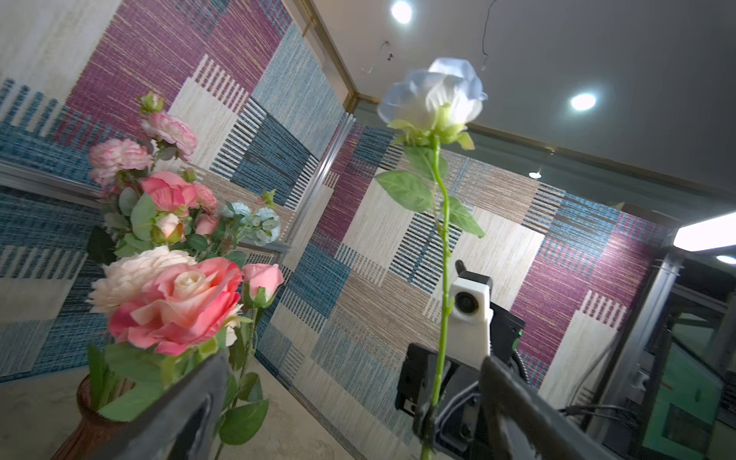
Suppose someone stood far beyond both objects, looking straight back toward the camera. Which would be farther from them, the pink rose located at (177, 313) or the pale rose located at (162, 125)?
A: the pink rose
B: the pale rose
A
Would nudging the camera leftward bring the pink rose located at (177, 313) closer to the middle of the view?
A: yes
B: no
A
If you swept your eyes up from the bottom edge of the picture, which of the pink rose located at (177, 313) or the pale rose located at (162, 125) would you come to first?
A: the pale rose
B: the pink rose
B
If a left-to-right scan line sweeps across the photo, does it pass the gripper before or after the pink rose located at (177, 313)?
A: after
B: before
A
